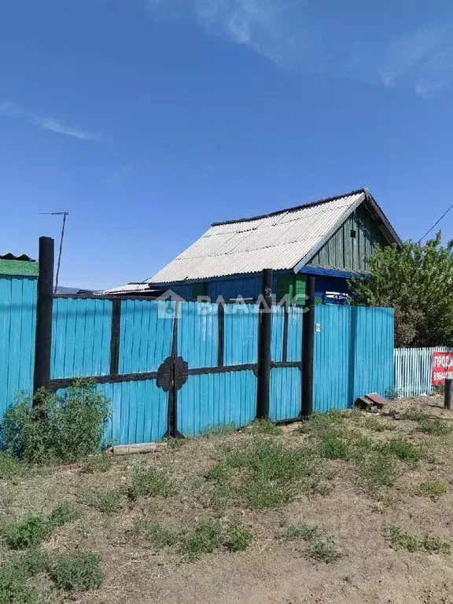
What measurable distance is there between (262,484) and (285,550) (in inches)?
49.1

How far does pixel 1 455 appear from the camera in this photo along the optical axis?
516cm

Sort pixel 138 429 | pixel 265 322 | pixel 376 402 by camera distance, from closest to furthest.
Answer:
pixel 138 429 < pixel 265 322 < pixel 376 402

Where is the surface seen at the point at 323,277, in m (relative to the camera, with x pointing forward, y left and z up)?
(14.19, -3.00, 0.77)

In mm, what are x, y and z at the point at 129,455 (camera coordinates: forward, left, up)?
(5941, 1257, -1990)

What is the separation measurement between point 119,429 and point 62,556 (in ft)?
9.48

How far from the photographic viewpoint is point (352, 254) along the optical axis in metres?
15.0

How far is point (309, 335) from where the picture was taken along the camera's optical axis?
8.58 metres

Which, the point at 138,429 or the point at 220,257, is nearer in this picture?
the point at 138,429

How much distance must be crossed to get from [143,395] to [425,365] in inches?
328

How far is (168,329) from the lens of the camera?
6.72 meters

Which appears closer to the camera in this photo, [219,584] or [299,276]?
[219,584]

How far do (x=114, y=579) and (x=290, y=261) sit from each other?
10.6 metres

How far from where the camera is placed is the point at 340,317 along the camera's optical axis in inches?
371

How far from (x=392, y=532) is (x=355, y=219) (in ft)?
41.1

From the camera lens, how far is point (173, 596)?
3057mm

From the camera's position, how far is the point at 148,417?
6.53 metres

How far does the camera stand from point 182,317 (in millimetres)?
6891

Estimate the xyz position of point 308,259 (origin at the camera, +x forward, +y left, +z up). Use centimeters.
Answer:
(1308, -234, 120)

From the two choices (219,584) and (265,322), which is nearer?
(219,584)

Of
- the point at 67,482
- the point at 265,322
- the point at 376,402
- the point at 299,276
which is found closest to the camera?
the point at 67,482

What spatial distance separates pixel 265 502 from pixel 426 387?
881 centimetres

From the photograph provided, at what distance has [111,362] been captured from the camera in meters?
6.15
